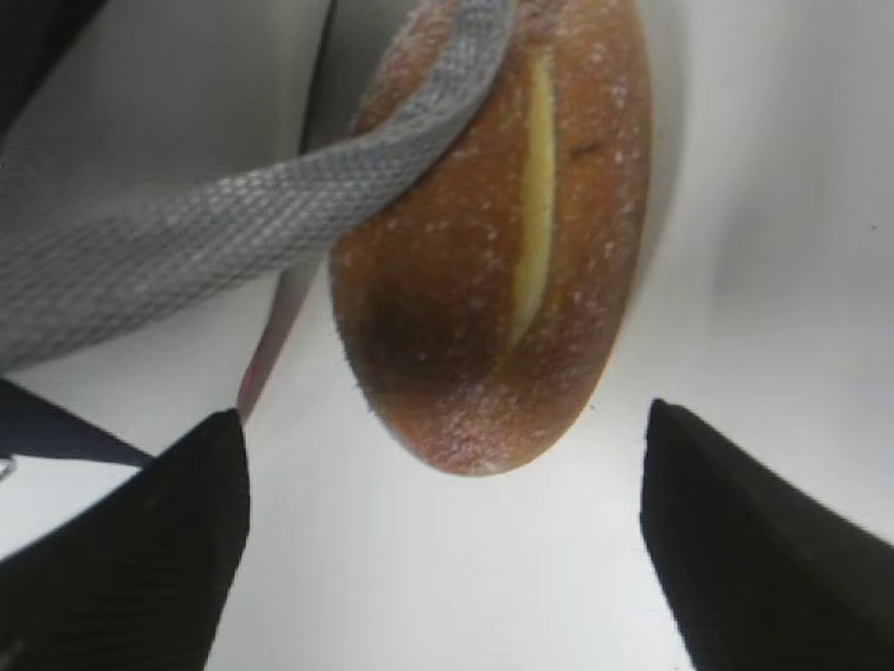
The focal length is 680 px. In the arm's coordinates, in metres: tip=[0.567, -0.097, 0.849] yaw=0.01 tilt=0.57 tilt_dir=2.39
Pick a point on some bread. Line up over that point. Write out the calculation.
Bread: at (479, 294)
Where the gripper would land: (483, 430)
Error right in the picture ≈ 0.003 m
Error up in the picture ≈ 0.028 m
Picture right, in the arm's axes = (cos(yaw), sin(yaw)) = (cos(0.01), sin(0.01)) = (1.000, 0.010)
Picture up, in the arm's axes = (-sin(yaw), cos(yaw)) = (-0.010, 1.000)
Move = error right × picture right + error up × picture up = 0.003 × (1.000, 0.010) + 0.028 × (-0.010, 1.000) = (0.003, 0.028) m
Target = tip + move = (0.567, -0.097) + (0.003, 0.028) = (0.570, -0.069) m
Length of the move = √(0.003² + 0.028²) = 0.028 m
Lined up already (within 0.02 m)? 0.028 ≥ 0.02, so no
